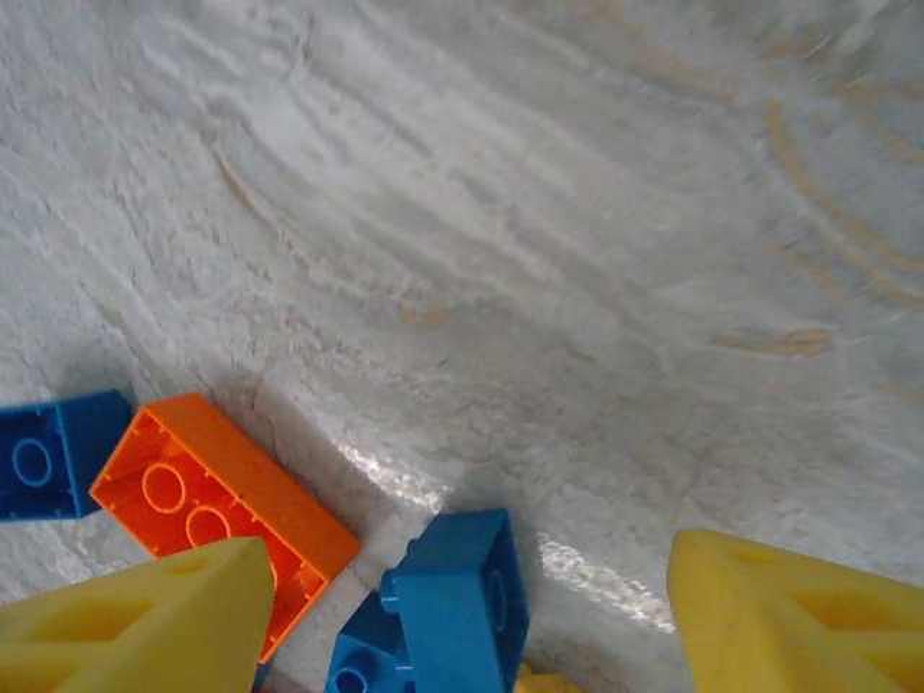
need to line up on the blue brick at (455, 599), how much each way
Left: 3 millimeters, down: 22 millimeters
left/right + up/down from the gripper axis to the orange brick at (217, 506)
Left: 62 millimeters, down: 23 millimeters
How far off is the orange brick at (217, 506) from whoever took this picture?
138 millimeters
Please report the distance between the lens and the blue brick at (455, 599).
113 millimeters
